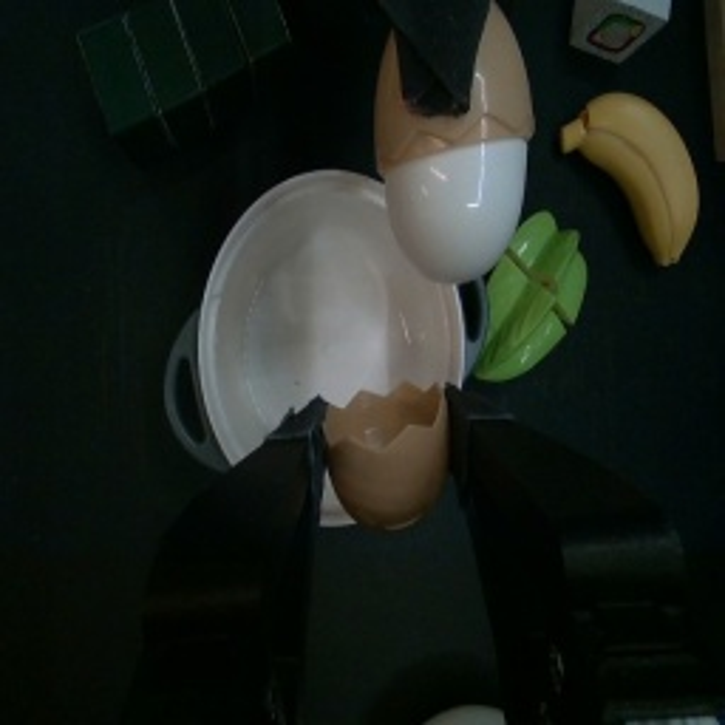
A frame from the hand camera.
[request] Which is the closer of the two, the surface at (83,505) or the surface at (491,695)?
[reply] The surface at (83,505)
[request] When you look at this photo, can you tell me which of the two, the banana near (638,179) or the surface at (18,553), is positioned farther away from the camera that took it?
[reply] The banana near (638,179)
[request] How far is the surface at (593,290) from where the picture was taken, in millimetres?
[reply] About 275 mm
[request] Would you say the surface at (664,332) sits under 210 mm away from the camera? Write 1 for yes and 0 for no.
[reply] 0
[request] Tell me how far into the scene the surface at (182,247) sits, measured from the camera. (in millimetres)
[reply] About 230 mm
[request] Tell me the distance from the viewpoint to the surface at (94,267). (in millimetres)
[reply] About 222 mm
